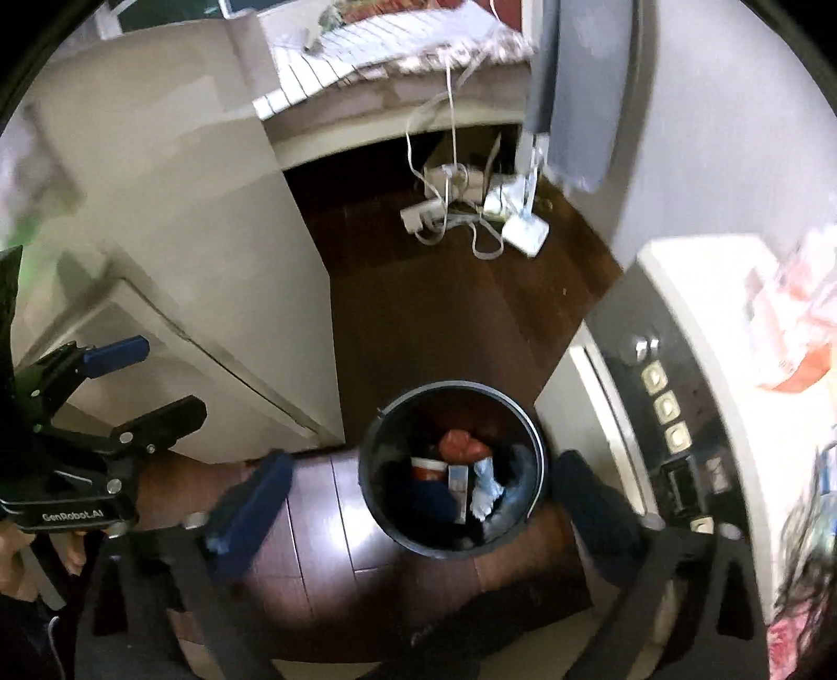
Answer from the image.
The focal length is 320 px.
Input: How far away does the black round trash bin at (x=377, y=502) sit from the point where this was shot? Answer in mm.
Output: 377 mm
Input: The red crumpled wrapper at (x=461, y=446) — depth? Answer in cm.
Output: 57.7 cm
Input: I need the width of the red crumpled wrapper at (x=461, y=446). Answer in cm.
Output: 8.1 cm
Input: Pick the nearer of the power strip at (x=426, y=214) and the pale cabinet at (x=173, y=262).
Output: The pale cabinet
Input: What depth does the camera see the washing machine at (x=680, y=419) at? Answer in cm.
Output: 23.3 cm
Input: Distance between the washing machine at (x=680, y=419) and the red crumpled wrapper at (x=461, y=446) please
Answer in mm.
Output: 401 mm
